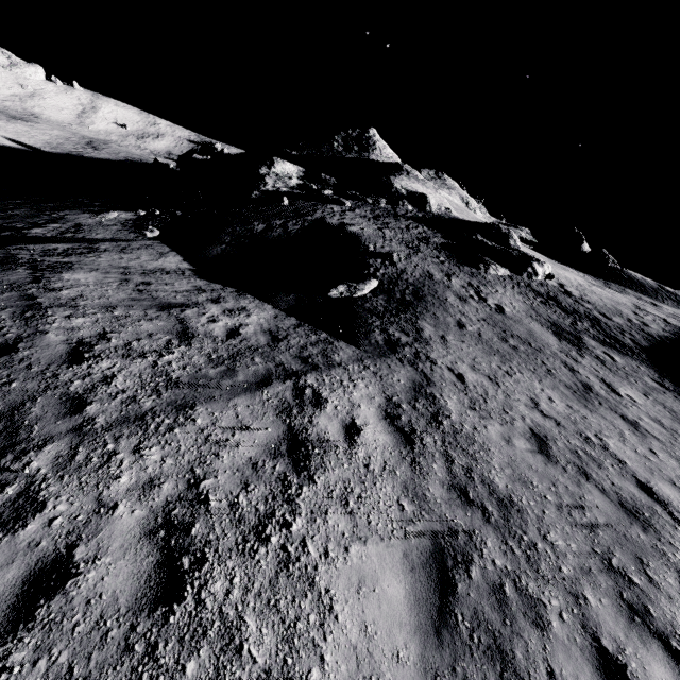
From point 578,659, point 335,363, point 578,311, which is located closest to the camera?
point 578,659

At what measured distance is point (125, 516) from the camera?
368 centimetres

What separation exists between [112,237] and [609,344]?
896 inches

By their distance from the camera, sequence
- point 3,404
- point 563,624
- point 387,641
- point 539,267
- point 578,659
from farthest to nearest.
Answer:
1. point 539,267
2. point 3,404
3. point 563,624
4. point 578,659
5. point 387,641

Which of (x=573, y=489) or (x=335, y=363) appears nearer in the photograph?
(x=573, y=489)

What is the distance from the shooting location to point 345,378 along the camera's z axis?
7305 millimetres

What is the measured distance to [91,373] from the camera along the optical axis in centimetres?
543

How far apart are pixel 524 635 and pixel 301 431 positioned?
3703 millimetres

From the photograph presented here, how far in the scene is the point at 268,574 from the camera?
365 centimetres

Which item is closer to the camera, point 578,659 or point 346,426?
point 578,659

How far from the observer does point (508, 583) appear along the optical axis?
430 centimetres

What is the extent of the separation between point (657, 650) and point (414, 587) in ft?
9.53

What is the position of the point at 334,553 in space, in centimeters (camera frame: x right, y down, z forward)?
(-7, 255, 407)

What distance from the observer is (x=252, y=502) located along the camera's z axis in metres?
4.29

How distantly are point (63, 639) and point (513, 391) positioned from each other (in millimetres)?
9190

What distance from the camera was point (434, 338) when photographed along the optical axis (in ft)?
35.6

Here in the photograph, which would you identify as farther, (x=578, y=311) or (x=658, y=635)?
(x=578, y=311)

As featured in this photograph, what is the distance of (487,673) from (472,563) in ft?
3.61

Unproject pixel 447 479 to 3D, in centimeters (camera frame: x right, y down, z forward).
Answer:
(177, 229, 558)

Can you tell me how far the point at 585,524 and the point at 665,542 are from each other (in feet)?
4.36

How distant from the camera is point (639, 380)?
1202 centimetres

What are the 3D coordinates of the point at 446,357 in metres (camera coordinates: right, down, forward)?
(3.05, 0.50, 9.73)

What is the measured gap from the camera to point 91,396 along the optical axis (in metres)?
4.97
